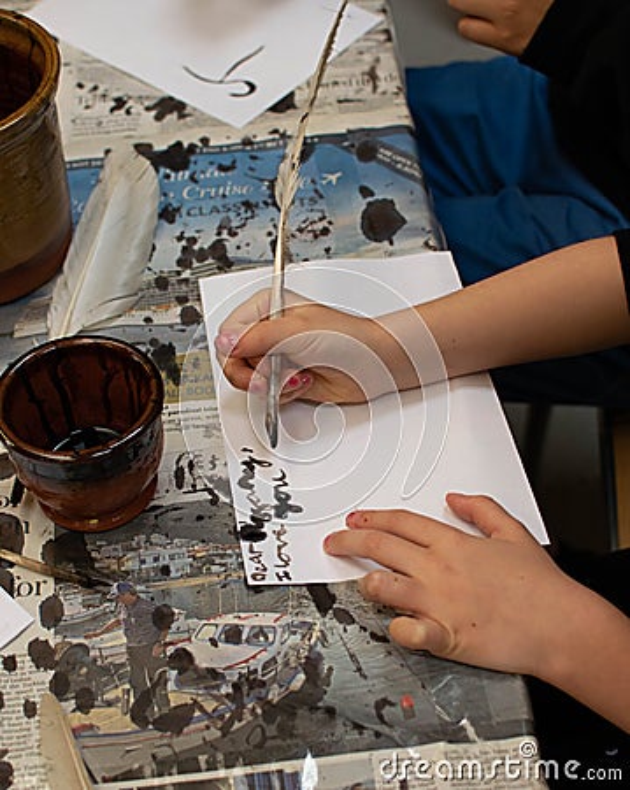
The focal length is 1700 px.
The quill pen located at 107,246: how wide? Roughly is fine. It's about 5 centimetres across.
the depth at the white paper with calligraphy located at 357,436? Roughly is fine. Its depth is about 98 centimetres.
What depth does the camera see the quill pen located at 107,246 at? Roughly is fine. The camera is 106 centimetres from the quill pen located at 107,246.
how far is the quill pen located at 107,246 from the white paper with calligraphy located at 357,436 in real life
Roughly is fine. It's about 21 centimetres.
